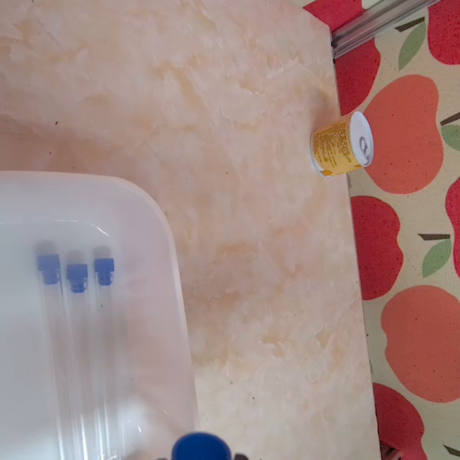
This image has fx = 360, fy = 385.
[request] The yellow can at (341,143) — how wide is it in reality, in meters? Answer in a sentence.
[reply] Side to side, the width of the yellow can at (341,143) is about 0.092 m.
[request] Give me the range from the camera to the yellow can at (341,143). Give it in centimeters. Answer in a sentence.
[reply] The yellow can at (341,143) is at a depth of 52.2 cm.
